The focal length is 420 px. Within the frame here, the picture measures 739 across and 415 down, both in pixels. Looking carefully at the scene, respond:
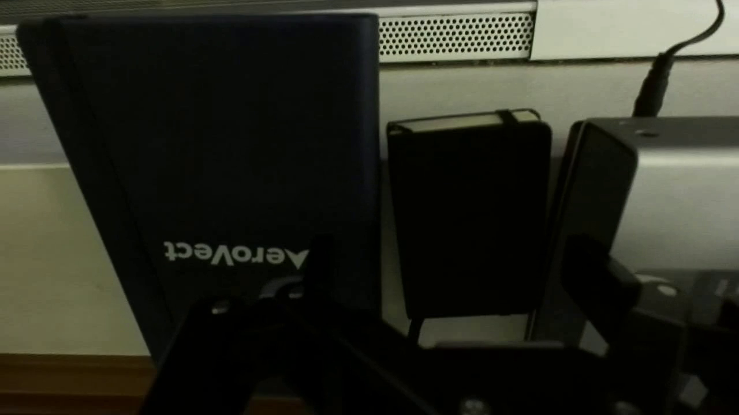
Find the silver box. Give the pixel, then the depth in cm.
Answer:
(681,202), 14.0 cm

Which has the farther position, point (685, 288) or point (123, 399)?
point (123, 399)

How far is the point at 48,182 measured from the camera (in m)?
0.221

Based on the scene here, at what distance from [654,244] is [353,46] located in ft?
0.425

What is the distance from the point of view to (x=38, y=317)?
272 mm

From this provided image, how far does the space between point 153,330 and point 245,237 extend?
0.097m

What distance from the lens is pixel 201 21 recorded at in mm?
160

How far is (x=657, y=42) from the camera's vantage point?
0.333m

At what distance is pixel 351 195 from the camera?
19.1 centimetres

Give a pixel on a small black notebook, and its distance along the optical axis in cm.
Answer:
(470, 219), 19.9 cm

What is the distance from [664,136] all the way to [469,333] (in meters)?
0.155

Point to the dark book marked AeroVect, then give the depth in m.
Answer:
(231, 144), 0.182 m

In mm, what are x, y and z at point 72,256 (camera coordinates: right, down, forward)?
(-173, 28, 245)

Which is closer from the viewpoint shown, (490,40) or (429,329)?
(429,329)

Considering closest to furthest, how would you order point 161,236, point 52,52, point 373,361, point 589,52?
1. point 373,361
2. point 52,52
3. point 161,236
4. point 589,52

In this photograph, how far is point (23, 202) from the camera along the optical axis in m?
0.227

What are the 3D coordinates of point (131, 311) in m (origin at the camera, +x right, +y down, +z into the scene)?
(-0.150, 0.065, 0.265)

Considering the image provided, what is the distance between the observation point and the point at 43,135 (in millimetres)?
247

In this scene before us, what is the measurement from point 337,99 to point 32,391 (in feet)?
0.953

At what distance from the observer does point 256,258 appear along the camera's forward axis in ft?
0.693
